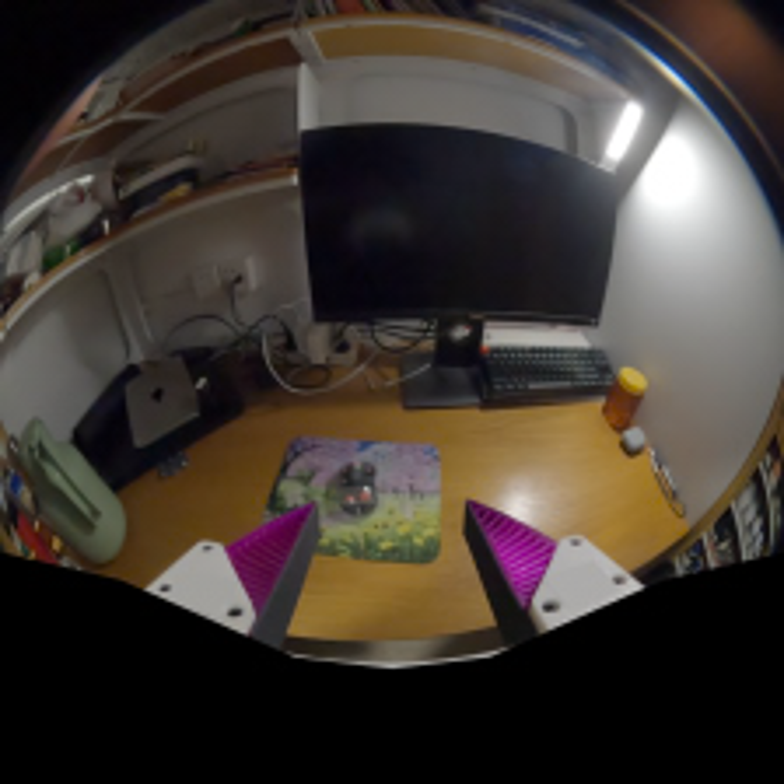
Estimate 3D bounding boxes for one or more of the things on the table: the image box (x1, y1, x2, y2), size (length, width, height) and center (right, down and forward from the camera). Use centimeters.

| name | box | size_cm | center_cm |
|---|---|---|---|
| colorful floral mouse pad | [262, 438, 441, 564] | [26.4, 20.7, 4.2] | [-5.8, 14.2, 43.9] |

